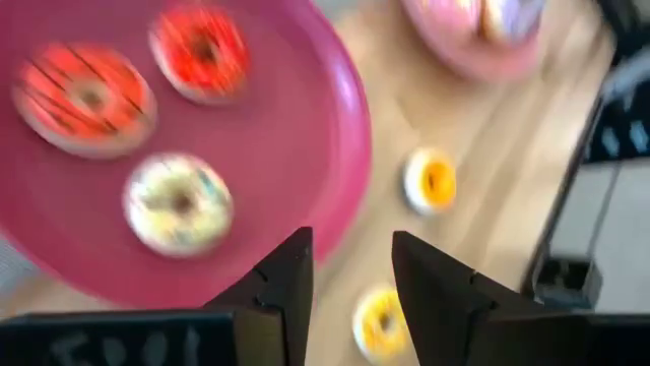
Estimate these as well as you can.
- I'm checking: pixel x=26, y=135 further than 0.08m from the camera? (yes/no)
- Yes.
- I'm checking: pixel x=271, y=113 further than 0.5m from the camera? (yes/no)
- No.
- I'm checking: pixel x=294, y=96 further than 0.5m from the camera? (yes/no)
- No.
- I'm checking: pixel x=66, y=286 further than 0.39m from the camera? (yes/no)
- No.
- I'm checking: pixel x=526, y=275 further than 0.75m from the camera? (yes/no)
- No.
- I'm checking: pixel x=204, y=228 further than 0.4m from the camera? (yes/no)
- No.
